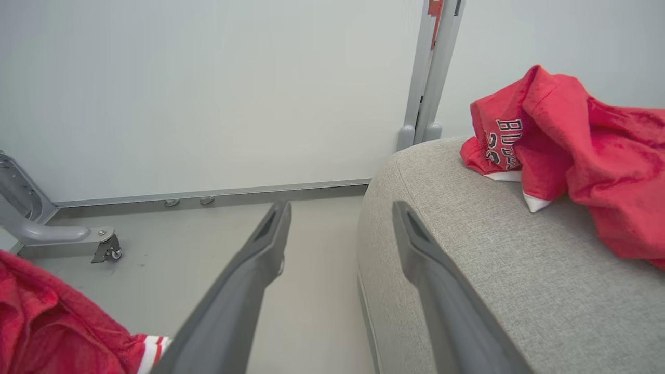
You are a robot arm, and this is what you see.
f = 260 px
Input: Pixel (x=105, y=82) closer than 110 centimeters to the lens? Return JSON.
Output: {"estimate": true}
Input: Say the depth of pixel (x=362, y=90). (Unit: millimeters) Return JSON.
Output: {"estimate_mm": 560}
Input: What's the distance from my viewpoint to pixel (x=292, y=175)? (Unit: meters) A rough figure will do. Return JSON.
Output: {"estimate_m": 0.69}
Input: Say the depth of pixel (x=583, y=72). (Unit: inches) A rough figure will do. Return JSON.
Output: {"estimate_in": 23}
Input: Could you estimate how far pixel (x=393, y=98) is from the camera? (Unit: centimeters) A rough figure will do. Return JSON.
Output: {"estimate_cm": 58}
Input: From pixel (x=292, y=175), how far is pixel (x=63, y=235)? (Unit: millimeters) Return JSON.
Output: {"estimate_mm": 550}
